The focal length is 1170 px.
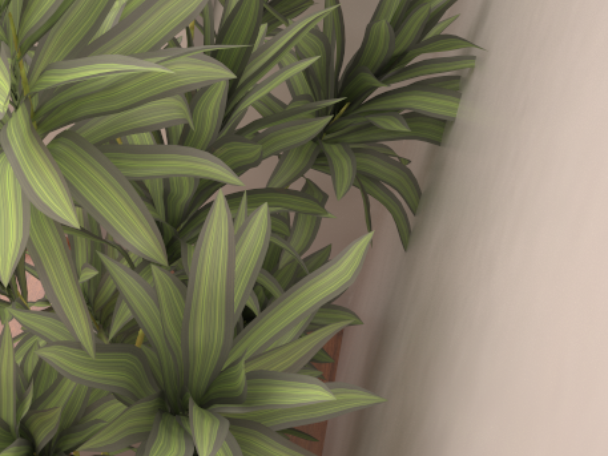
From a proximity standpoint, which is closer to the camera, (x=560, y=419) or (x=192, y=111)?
(x=560, y=419)

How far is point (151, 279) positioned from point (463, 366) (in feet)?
2.19

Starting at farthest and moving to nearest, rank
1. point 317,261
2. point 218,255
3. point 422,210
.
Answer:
point 317,261
point 422,210
point 218,255

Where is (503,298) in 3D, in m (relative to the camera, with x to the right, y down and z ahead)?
(0.24, 0.09, 1.46)

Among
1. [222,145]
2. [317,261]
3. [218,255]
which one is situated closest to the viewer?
[218,255]

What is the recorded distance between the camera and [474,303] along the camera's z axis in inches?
64.4

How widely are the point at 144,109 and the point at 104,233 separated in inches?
80.1

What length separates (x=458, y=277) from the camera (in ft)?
6.00

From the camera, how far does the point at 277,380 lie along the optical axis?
152 cm

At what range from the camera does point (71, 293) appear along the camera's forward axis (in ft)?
5.01

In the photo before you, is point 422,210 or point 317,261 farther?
point 317,261

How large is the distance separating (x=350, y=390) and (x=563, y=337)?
672mm

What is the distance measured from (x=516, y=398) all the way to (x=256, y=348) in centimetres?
51

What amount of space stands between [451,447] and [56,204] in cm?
59

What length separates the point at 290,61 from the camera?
2524mm

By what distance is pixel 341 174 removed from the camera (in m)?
2.32

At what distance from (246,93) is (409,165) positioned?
1021 millimetres

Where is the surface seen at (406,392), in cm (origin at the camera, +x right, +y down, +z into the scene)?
(17, 28, 203)

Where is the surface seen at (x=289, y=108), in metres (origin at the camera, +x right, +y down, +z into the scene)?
(-0.03, -0.23, 2.26)

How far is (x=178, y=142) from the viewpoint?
6.76 feet

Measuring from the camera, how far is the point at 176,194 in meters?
2.06

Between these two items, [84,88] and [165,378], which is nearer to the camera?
[84,88]

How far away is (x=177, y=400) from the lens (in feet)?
5.32
